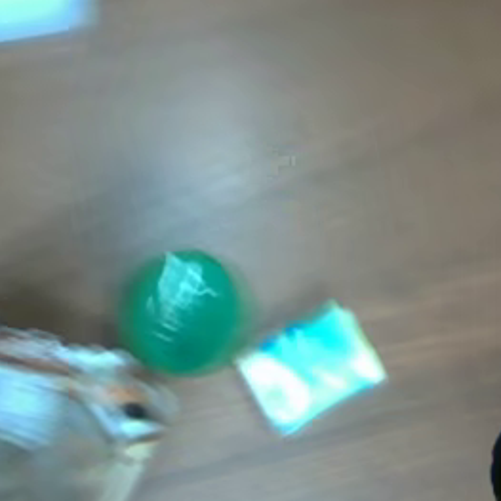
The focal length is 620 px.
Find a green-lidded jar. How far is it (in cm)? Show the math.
Location: (183, 311)
Edges: (120, 312), (248, 312)
Span in the image = 248 - 120 = 128 px
Actual span ≈ 6.6 cm
Distance = focal length × actual span / span in the image = 620 × 6.6 / 128 = 32.0 cm
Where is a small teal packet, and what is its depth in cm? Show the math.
Location: (315, 364)
Edges: (255, 399), (365, 337)
Span in the image = √((365 - 255)² + (399 - 337)²) = 126 px
Actual span ≈ 7.8 cm
Distance = focal length × actual span / span in the image = 620 × 7.8 / 126 = 38.4 cm
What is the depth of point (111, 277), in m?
0.401
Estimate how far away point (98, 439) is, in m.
0.382
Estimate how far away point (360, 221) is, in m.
0.423
